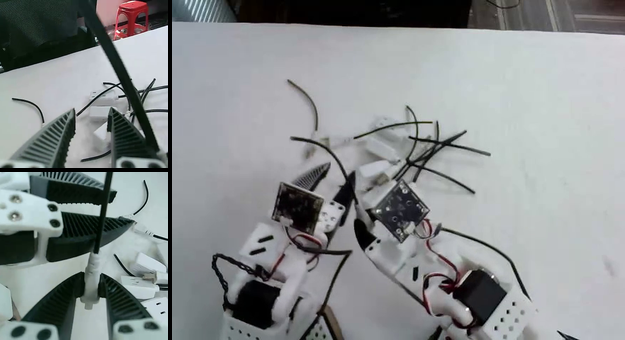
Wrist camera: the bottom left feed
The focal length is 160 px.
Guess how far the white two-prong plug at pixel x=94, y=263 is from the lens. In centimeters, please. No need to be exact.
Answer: 12 centimetres.
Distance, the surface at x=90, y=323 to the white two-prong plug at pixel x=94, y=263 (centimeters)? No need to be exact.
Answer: 13 centimetres.
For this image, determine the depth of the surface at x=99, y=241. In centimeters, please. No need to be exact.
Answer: 11 centimetres.
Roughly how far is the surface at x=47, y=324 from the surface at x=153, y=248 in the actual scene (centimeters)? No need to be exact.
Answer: 24 centimetres.
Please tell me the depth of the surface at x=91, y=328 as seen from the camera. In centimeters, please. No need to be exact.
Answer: 21 centimetres.
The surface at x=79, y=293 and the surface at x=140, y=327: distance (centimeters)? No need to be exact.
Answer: 6 centimetres.
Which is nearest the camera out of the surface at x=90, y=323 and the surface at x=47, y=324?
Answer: The surface at x=47, y=324.
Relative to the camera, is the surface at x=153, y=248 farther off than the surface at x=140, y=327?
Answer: Yes.
